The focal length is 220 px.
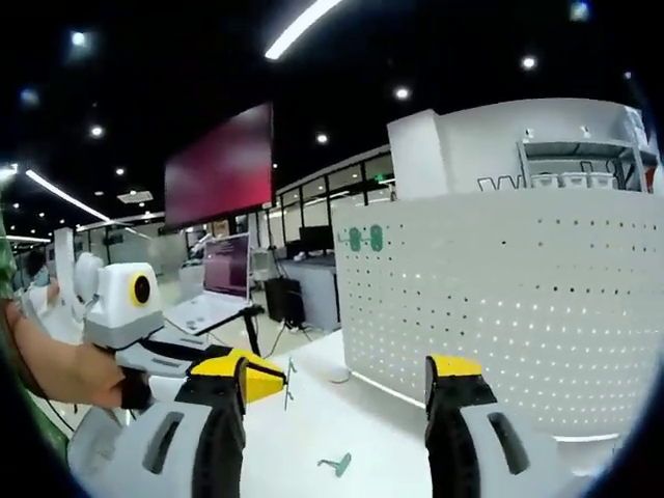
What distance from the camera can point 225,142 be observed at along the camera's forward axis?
594 millimetres

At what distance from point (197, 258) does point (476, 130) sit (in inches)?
201.06

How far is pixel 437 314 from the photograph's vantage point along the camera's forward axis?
29.4 cm

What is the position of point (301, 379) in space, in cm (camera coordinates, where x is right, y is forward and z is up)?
(-8.1, 45.9, -29.0)

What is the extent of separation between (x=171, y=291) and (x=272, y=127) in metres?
5.055

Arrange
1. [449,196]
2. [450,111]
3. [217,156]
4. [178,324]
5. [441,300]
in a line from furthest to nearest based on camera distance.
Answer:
[450,111], [217,156], [178,324], [441,300], [449,196]

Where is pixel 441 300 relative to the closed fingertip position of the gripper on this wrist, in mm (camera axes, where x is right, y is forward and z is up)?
(141, 159, -7)

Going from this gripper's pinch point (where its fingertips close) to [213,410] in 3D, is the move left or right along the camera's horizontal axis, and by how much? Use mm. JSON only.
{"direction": "left", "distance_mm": 55}

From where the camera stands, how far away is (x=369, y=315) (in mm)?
403

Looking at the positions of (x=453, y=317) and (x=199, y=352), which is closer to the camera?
(x=199, y=352)

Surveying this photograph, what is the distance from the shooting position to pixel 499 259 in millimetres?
215

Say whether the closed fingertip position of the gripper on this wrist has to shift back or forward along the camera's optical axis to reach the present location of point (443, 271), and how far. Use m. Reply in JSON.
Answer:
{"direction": "forward", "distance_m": 0.152}

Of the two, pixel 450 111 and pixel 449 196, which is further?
pixel 450 111

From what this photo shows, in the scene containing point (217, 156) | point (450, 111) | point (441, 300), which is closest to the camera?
point (441, 300)

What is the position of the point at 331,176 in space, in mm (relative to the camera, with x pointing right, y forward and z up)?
(-94, 4571, 1747)

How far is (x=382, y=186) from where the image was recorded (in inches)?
145.40

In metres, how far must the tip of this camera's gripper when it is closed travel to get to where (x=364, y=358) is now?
0.346

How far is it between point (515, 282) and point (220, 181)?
2.541ft

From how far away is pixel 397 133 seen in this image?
8.196 ft

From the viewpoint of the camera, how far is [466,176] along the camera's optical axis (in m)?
2.187

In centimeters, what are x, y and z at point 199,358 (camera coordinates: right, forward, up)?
(-10.9, 13.7, -8.1)

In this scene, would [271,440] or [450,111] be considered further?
[450,111]

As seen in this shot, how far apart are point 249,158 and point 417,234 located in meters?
0.532

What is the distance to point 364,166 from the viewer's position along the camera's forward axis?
389.3 centimetres

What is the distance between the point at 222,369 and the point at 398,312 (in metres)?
0.312

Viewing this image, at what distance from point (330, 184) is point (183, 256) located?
4258 millimetres

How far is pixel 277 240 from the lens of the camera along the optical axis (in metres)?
5.786
